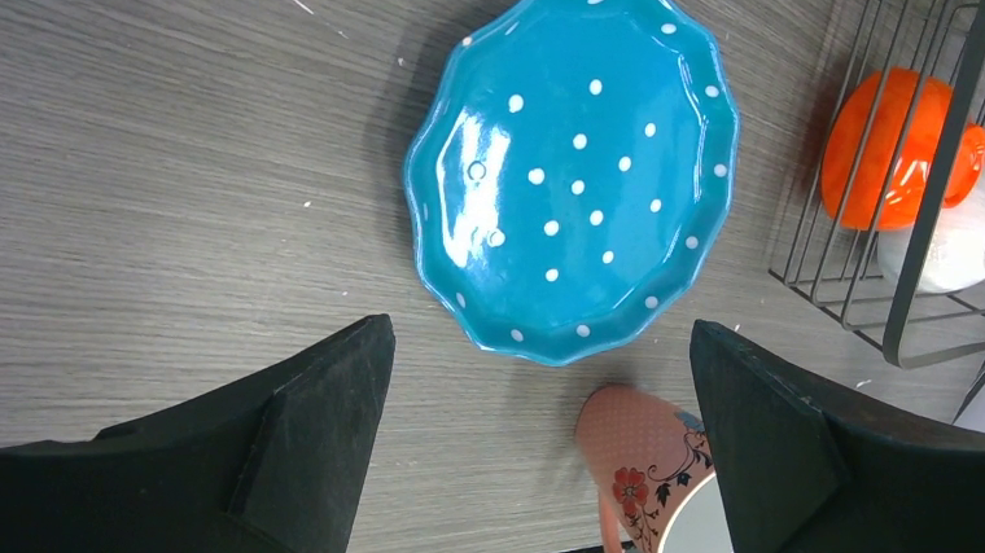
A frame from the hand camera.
**Which half of the frame is the better place to drop a tool that must not touch the pink floral mug at (642, 465), right or left?
(a) left
(b) right**
a

**Is the pink floral mug at (642, 465) inside a full-height crop that spans from the image's right edge to the gripper?
(a) yes
(b) no**
a

